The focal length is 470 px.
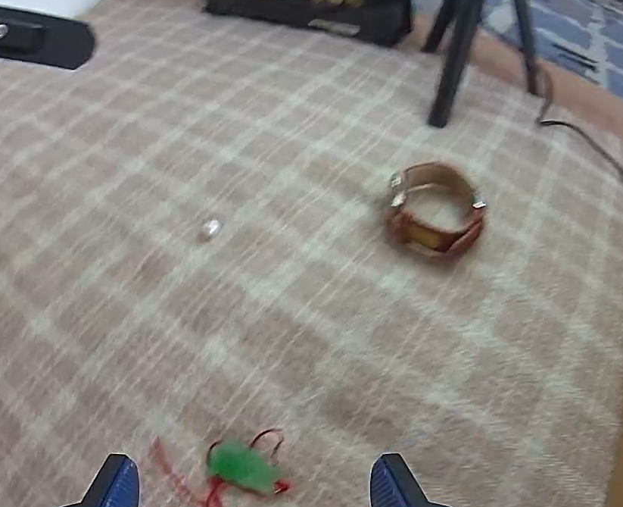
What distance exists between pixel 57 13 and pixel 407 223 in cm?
54.7

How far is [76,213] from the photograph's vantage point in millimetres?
267

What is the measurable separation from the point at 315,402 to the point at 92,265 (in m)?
0.145

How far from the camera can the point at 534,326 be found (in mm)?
219

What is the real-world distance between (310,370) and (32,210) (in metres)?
0.214

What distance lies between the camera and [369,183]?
0.929 ft

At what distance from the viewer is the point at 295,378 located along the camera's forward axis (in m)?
0.198

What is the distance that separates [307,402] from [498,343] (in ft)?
0.321

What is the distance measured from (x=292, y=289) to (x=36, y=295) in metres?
0.142

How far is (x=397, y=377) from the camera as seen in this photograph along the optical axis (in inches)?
7.83

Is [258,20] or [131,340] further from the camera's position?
[258,20]

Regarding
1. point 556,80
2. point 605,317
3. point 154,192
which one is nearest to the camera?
point 605,317

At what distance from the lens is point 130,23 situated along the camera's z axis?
18.70 inches

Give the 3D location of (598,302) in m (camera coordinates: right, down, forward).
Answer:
(0.166, 0.020, 0.231)

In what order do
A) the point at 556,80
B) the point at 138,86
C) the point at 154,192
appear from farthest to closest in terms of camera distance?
1. the point at 556,80
2. the point at 138,86
3. the point at 154,192

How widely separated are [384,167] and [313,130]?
59 millimetres

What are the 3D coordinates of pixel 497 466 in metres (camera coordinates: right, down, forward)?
(0.082, 0.085, 0.172)

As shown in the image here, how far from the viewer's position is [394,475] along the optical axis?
0.323 feet

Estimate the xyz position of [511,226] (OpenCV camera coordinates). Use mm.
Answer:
(121, -20, 265)

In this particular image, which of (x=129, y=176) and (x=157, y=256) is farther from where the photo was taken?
(x=129, y=176)

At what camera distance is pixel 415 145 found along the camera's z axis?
0.311 meters

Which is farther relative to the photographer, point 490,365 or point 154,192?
point 154,192

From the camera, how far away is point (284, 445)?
17.8cm
